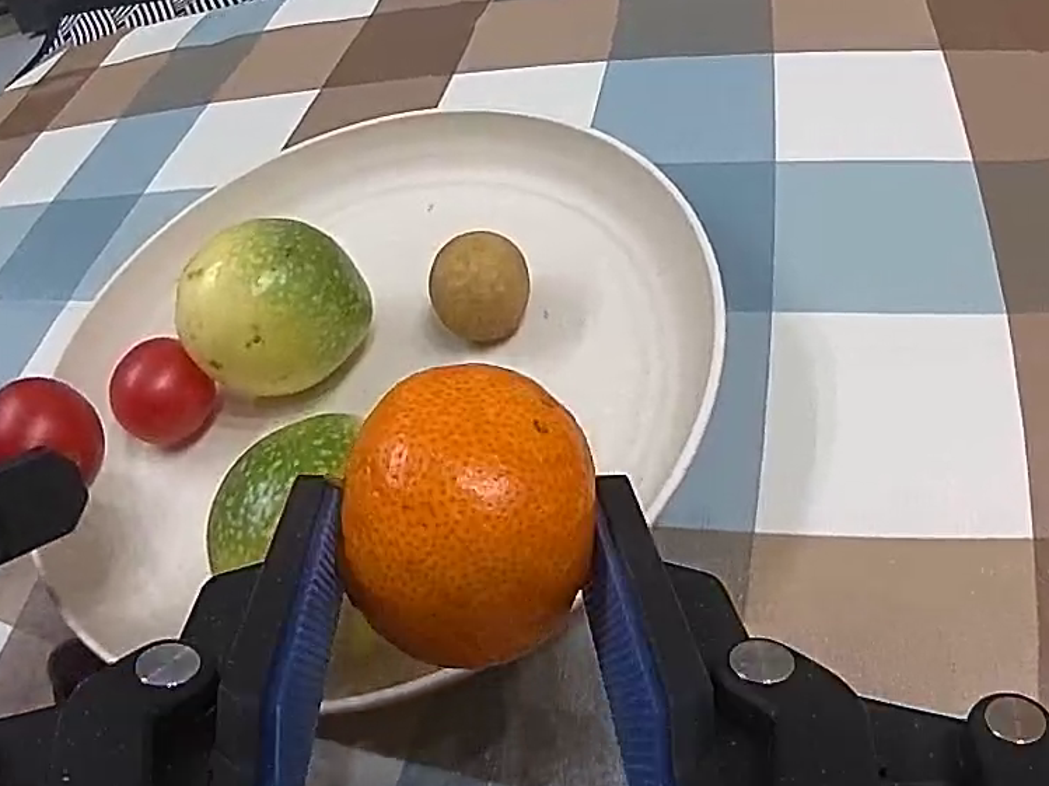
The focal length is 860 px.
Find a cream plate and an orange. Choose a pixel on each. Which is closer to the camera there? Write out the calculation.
Cream plate: at (625, 313), depth ≈ 22.7 cm
Orange: at (469, 489), depth ≈ 10.0 cm
Compare the depths: 10.0 < 22.7
Closer: orange
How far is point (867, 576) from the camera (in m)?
0.163
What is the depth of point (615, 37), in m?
0.337
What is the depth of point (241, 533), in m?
0.157
